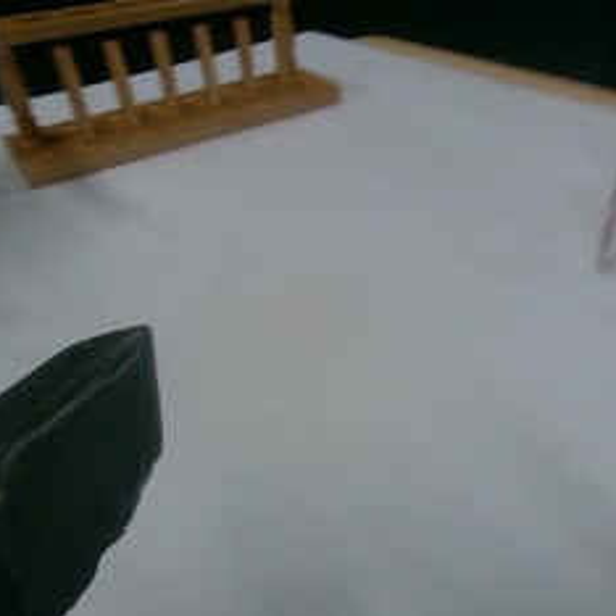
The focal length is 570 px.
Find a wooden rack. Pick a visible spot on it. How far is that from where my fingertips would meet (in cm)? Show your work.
Where the fingertips would meet: at (423, 348), depth ≈ 11.2 cm
Wooden rack: at (64, 151), depth ≈ 37.3 cm
Ahead = object depth − fingertip depth = 37.3 − 11.2 = 26.1 cm
Right of the fingertips ≈ -21.4 cm
Down from the fingertips ≈ -11.4 cm
Straight-line distance = √(ahead² + right² + down²) = √(26.1² + (-21.4)² + (-11.4)²) = 35.6 cm
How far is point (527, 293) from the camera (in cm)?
26.5
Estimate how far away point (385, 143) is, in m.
0.407
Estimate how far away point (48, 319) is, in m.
0.257
